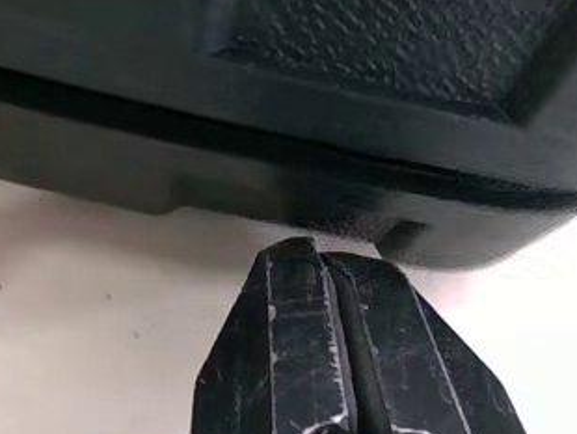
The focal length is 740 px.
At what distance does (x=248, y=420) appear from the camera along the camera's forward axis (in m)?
0.061

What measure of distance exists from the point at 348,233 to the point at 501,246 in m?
0.020

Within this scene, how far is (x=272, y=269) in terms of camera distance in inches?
2.99

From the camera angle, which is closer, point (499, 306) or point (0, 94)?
point (0, 94)

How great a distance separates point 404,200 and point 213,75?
28mm

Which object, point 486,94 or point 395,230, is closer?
point 486,94

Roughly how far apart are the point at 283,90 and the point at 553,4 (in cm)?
2.5

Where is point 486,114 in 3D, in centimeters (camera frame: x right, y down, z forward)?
(1.9, -1.0, 7.2)

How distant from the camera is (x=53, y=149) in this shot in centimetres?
8.5

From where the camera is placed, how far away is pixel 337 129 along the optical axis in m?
0.076

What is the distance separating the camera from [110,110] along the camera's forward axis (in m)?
0.077

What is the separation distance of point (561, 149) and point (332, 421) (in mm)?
37

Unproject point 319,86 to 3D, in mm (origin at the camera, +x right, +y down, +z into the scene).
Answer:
(3, -12, 70)

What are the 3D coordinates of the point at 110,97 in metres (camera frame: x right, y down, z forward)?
(-0.018, -0.012, 0.076)

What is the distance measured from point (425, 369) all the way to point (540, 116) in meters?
0.027

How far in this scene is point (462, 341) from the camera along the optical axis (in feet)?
0.231

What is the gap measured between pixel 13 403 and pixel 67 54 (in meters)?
0.051

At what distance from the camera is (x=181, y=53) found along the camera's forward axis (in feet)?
0.225

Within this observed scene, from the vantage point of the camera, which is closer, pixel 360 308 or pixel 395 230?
pixel 360 308

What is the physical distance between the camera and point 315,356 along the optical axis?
0.217ft

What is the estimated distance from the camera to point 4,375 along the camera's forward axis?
9.9cm
